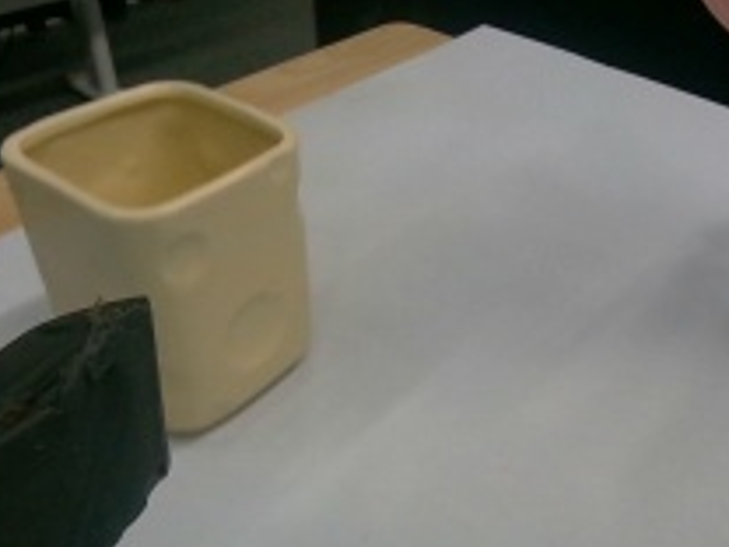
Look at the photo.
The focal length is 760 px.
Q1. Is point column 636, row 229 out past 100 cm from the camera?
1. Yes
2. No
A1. 2

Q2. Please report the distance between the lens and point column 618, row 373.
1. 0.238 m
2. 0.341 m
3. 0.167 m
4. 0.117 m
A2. 2

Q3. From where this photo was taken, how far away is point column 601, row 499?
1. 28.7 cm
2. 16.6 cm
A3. 1

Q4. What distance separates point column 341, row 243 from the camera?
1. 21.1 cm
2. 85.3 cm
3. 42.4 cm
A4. 3

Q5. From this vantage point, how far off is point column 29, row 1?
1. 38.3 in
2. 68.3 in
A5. 2

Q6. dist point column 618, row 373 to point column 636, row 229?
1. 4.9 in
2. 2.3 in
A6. 1

